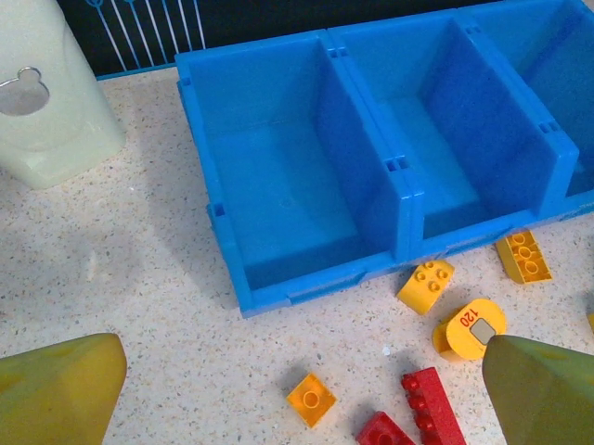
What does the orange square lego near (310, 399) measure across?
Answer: I'd estimate 3.2 centimeters.
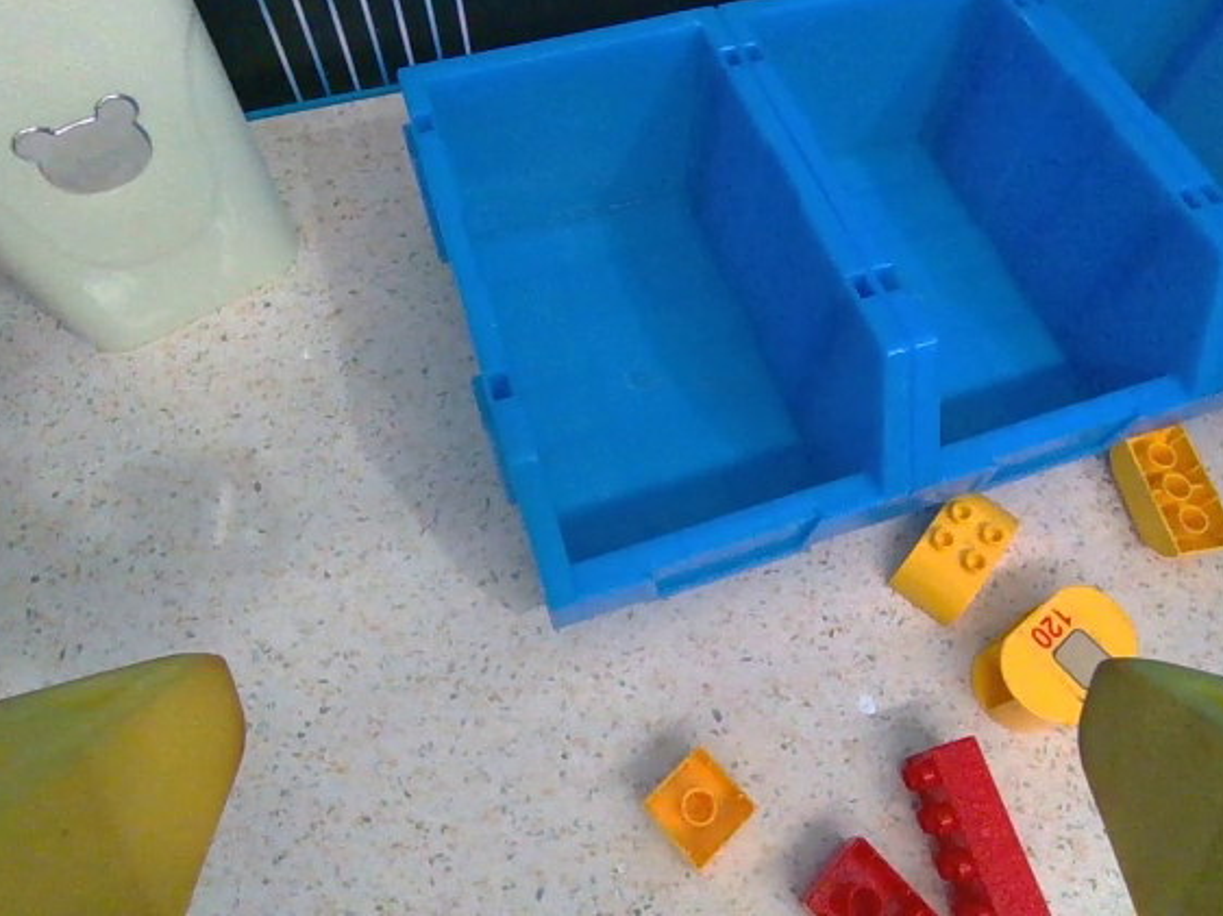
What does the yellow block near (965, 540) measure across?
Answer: I'd estimate 3.1 centimeters.
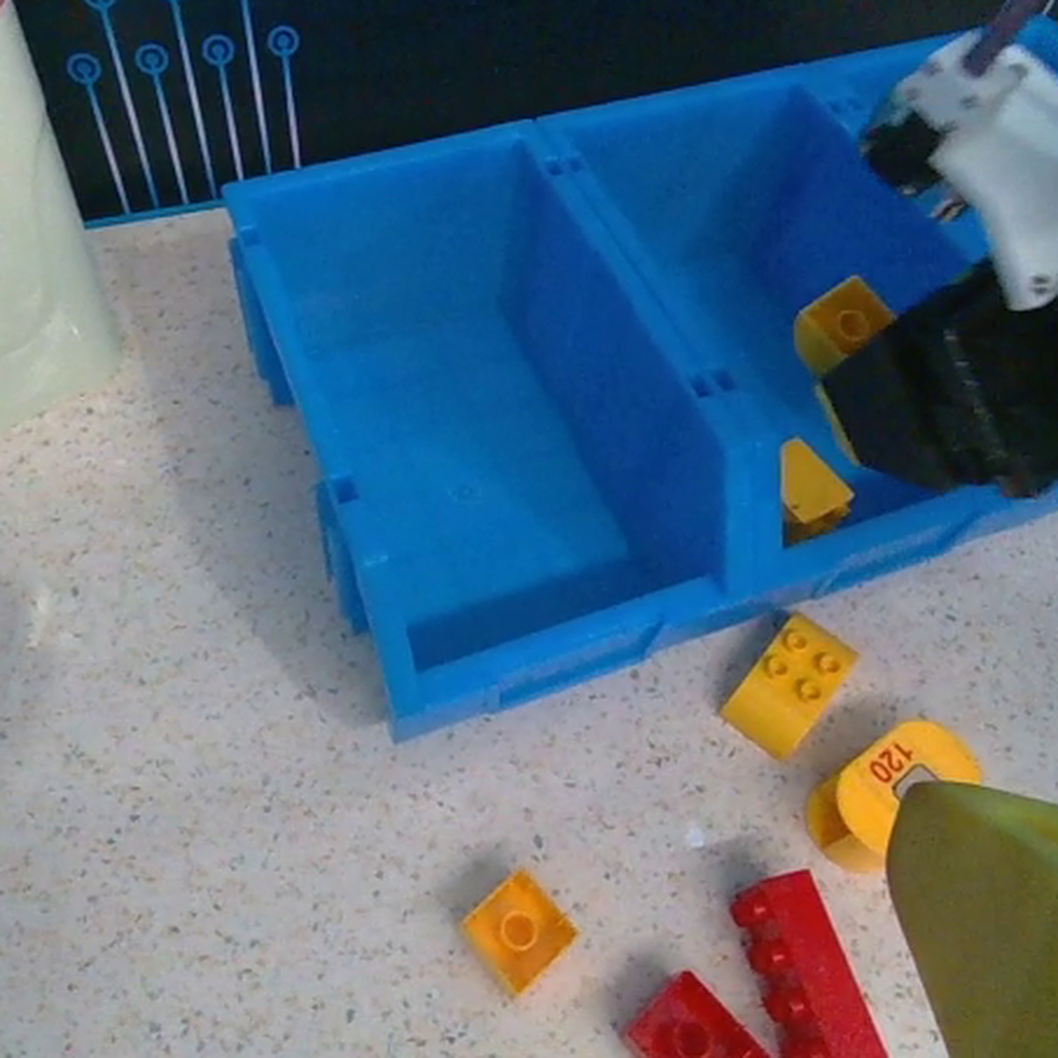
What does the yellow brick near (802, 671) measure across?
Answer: I'd estimate 3.1 centimeters.
